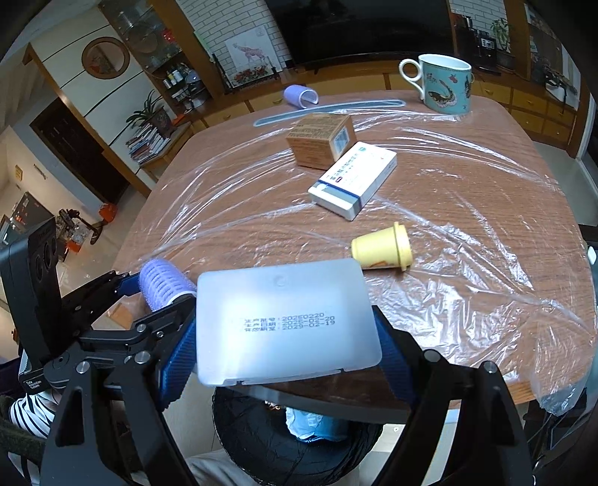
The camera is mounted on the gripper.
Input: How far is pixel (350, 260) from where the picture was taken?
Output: around 11.0cm
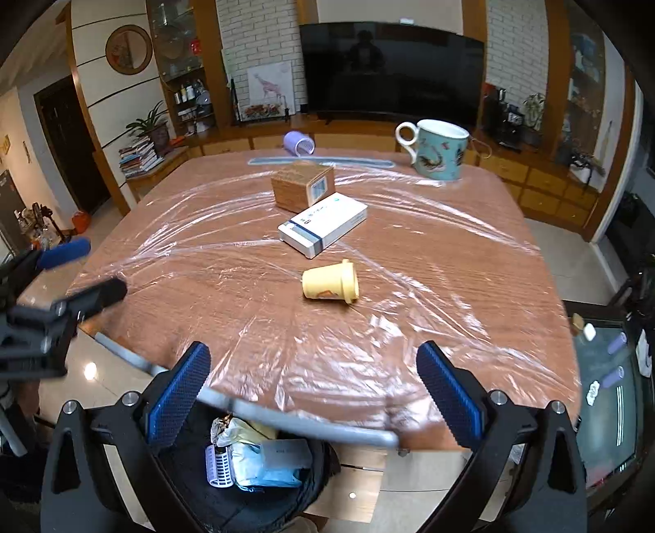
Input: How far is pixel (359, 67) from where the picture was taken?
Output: around 119.6cm
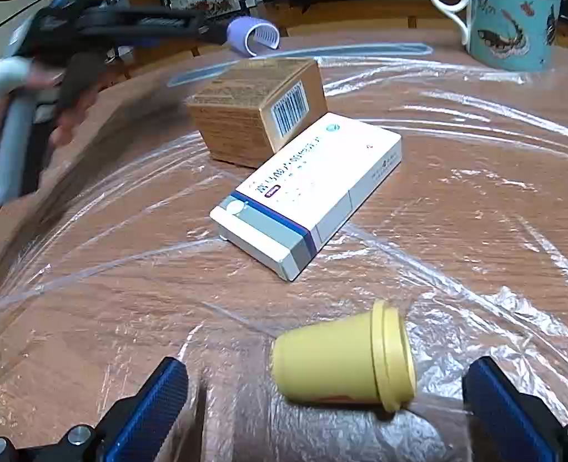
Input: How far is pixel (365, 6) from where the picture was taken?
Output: around 130.1cm
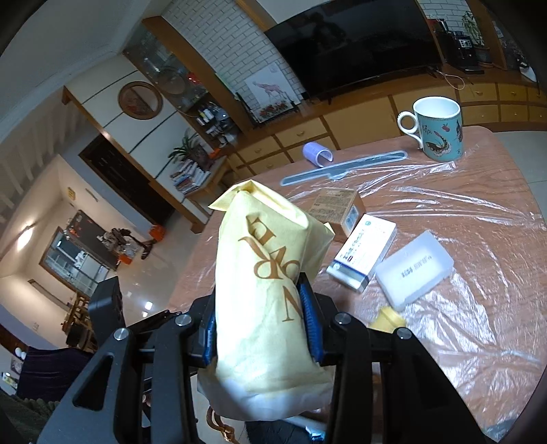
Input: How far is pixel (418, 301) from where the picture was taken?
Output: around 16.1cm
